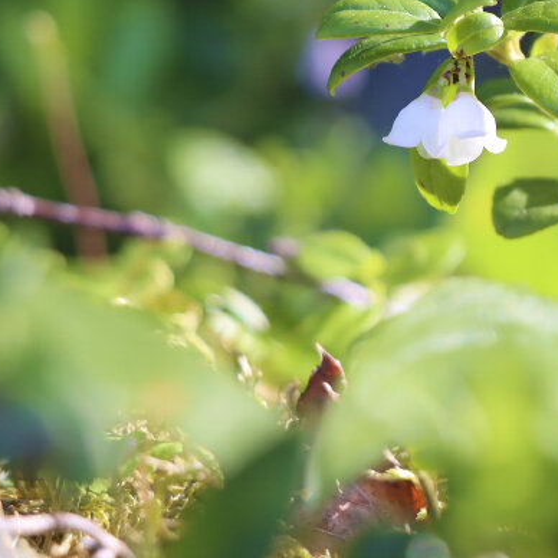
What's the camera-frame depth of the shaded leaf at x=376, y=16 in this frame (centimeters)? 17.8 centimeters.
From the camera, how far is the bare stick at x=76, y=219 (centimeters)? 23.5 centimeters.
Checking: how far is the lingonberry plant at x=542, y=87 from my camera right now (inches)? 7.0 inches.
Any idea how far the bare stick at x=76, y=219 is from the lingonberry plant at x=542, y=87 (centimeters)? 8.2 centimeters.
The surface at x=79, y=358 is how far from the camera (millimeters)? 142 millimeters.
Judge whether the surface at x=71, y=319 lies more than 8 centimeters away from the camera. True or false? True.
